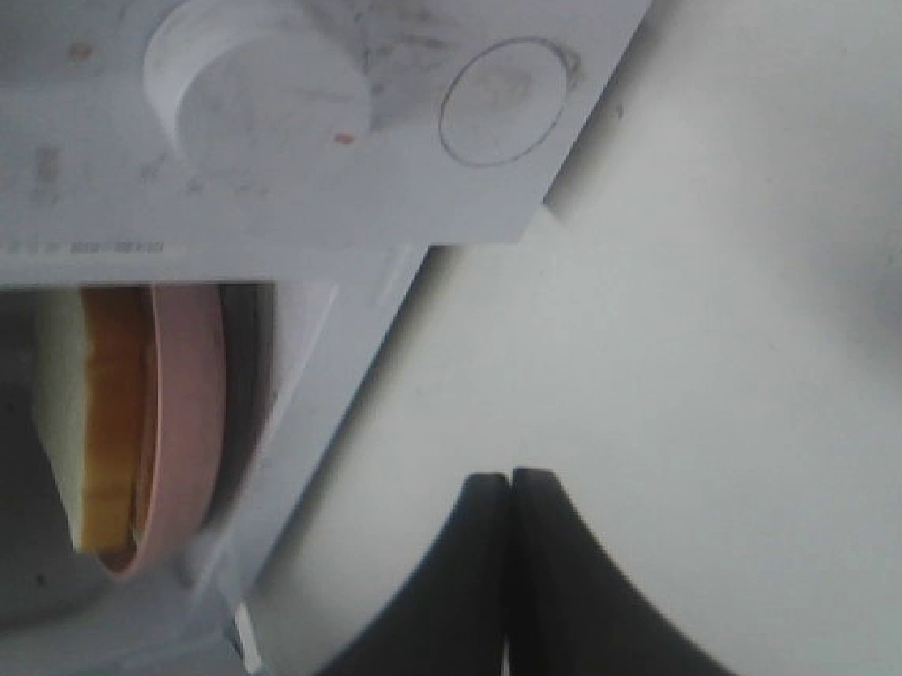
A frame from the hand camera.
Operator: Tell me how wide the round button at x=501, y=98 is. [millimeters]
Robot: around 35 mm
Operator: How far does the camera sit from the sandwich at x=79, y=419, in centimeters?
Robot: around 32.0 cm
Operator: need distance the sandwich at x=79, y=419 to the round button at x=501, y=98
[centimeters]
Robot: around 23.4 cm
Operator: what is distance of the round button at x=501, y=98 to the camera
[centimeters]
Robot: around 18.8 cm
